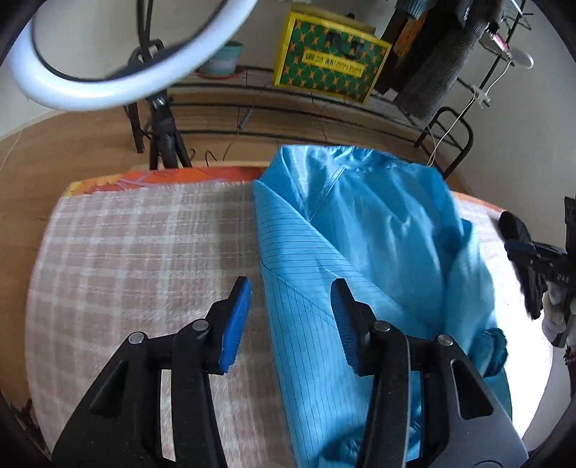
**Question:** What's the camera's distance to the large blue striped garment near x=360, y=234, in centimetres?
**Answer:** 22.5 centimeters

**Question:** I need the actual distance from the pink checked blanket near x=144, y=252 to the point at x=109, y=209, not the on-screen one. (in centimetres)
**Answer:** 8.4 centimeters

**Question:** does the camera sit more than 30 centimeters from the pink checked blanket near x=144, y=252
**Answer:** no

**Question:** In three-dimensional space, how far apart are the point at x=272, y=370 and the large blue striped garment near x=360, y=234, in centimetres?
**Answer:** 15.8 centimeters

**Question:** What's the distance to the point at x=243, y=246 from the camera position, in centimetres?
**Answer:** 20.7 centimeters

